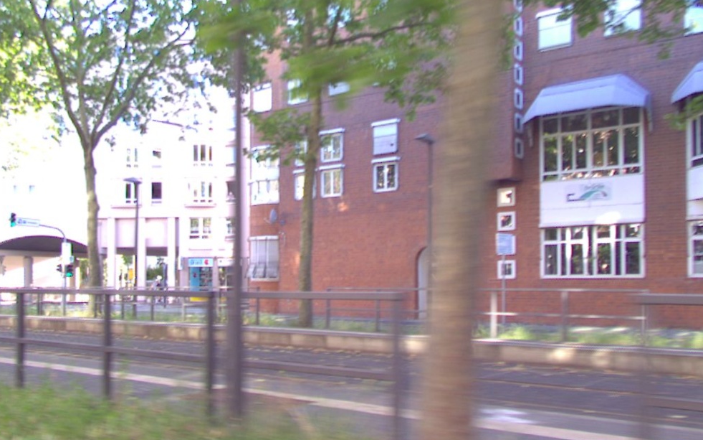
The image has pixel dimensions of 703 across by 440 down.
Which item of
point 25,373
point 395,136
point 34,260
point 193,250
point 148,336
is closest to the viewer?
point 25,373

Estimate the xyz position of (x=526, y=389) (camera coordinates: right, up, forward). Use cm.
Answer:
(228, -216, 941)

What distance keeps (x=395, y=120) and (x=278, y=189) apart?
8.16m

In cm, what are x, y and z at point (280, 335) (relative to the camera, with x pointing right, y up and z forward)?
(-161, -252, 1593)

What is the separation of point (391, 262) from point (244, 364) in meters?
22.2

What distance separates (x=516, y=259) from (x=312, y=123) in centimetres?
1455

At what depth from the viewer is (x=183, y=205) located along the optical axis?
54315 millimetres

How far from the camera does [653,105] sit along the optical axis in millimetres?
27808

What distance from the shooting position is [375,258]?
34629 mm

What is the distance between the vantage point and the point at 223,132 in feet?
180

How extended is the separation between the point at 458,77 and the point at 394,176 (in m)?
34.8

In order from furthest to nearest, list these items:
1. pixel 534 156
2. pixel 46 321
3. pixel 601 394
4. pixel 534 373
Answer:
pixel 534 156 → pixel 46 321 → pixel 534 373 → pixel 601 394

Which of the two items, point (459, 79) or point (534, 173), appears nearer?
point (459, 79)

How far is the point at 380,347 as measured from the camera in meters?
14.3

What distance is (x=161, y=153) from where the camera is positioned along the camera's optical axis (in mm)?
54800

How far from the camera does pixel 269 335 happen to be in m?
16.2

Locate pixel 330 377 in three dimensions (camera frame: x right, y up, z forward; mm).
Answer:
(-313, -2276, 10517)

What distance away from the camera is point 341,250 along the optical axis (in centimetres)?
3582

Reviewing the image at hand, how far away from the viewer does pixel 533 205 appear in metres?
30.2

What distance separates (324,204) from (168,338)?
63.0ft

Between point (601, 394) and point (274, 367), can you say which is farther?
point (274, 367)

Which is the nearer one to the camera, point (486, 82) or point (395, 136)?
point (486, 82)

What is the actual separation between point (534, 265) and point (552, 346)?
59.1 feet
